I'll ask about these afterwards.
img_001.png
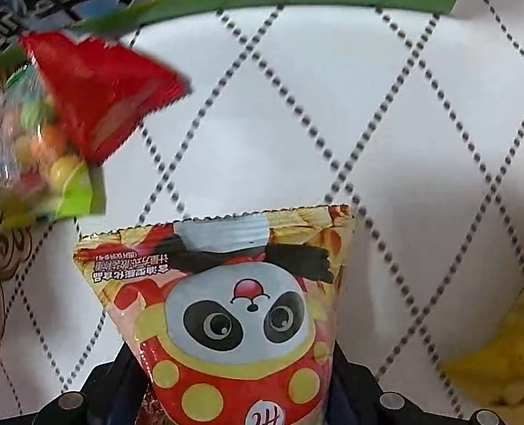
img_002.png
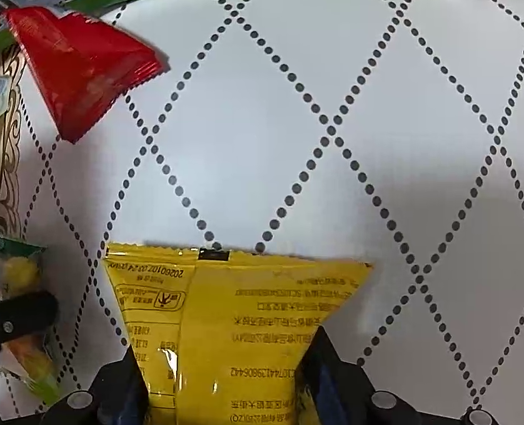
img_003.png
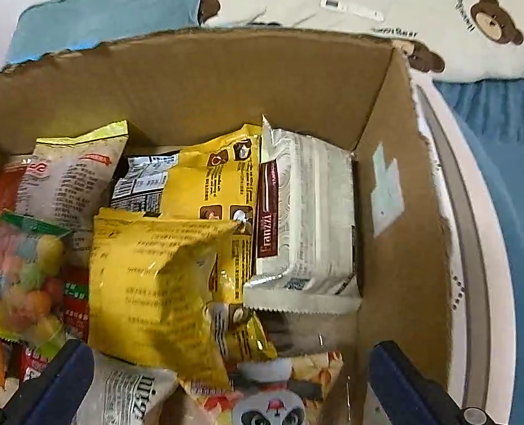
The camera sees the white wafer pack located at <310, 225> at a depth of 17.9 cm.
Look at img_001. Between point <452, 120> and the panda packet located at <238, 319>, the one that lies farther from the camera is point <452, 120>.
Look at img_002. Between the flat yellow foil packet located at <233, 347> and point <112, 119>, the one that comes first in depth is the flat yellow foil packet located at <233, 347>.
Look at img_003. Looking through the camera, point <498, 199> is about 25.0 cm away.
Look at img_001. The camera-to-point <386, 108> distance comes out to 11.9 cm.
